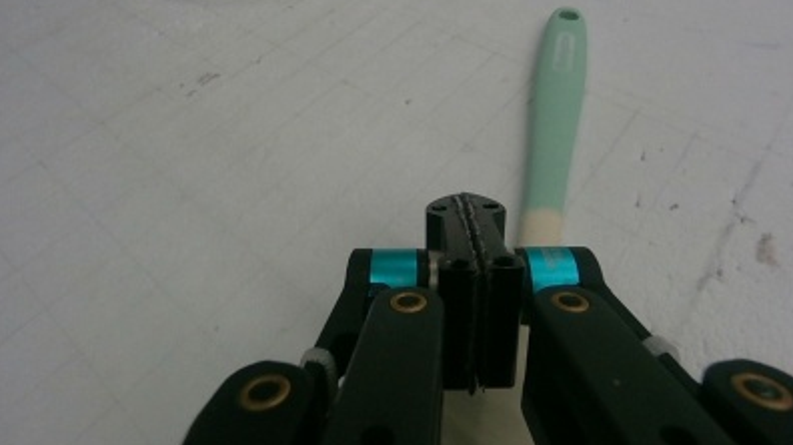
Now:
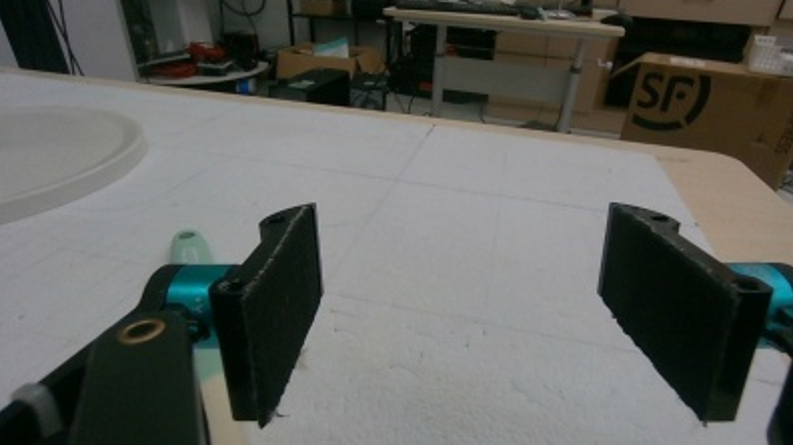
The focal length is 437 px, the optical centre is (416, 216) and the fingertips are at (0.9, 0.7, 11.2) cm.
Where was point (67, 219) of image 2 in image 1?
out of view
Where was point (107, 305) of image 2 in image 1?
[490, 107]
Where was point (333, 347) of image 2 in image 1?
out of view
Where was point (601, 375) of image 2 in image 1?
out of view
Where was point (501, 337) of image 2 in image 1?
out of view
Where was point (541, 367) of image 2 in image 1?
out of view
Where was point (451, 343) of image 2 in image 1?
out of view
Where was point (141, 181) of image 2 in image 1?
out of view
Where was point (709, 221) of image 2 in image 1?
out of view
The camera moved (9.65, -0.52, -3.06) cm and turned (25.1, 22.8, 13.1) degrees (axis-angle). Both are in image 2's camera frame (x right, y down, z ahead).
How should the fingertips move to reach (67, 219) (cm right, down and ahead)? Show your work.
Match in image 1: out of view, so can't triangulate
Depth ≈ 24.6 cm
Right of the camera ≈ -19.9 cm
Down from the camera ≈ 0.2 cm
Offset = (right, down, depth) − fingertips = (-19.9, 0.2, 24.6) − (0.9, 0.7, 11.2) = (-20.8, -0.5, 13.4) cm
Between the fingers? no
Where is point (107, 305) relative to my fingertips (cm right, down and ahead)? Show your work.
Match in image 1: (490, 107)
Lens distortion: small
Corrected for the turn = (490, 107) rotated by (-25.1, -22.8, -13.1) degrees = (308, 309)
Disparity in x = 308 − 107 = 201 px
Pixels from centre = 308 − 416 = -108 px
Depth = (focal length × move right − pixels from centre × move ahead) ÷ disparity = (437 × 9.65 − (-108) × (-3.06)) ÷ 201 = (4217.05 − 330.48) ÷ 201 = 3886.57 ÷ 201 = 19.3 cm
Right of the camera ≈ -13.8 cm
Down from the camera ≈ 4.0 cm
Offset = (right, down, depth) − fingertips = (-13.8, 4.0, 19.3) − (0.9, 0.7, 11.2) = (-14.7, 3.3, 8.1) cm
Between the fingers? no
